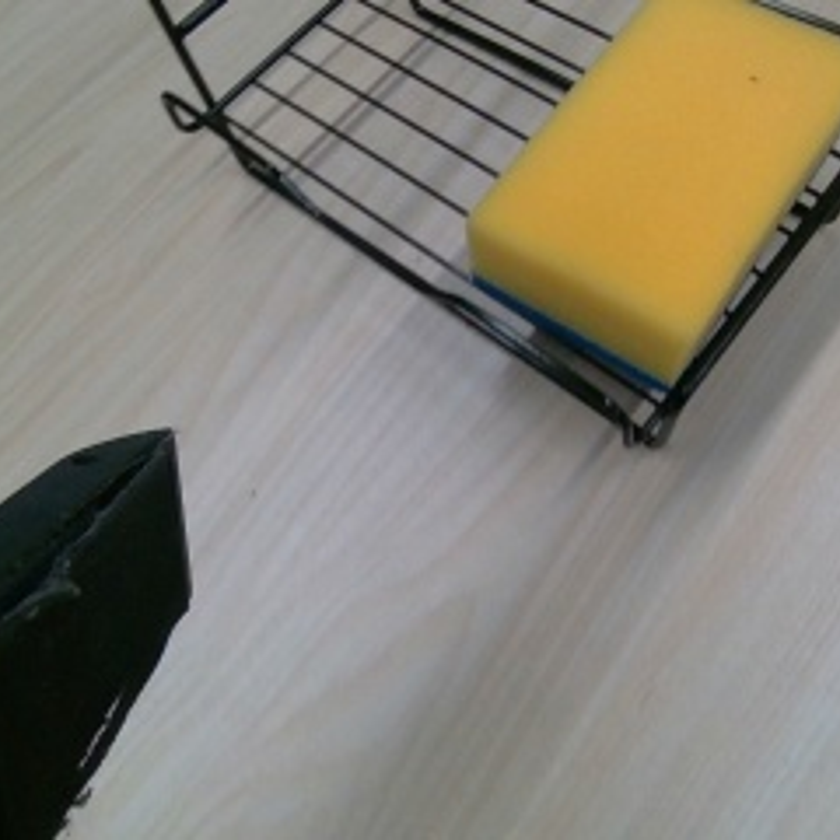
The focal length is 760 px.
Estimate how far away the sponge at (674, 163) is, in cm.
21.6
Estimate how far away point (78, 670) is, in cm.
6.9
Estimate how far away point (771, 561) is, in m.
0.229
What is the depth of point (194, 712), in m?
0.229
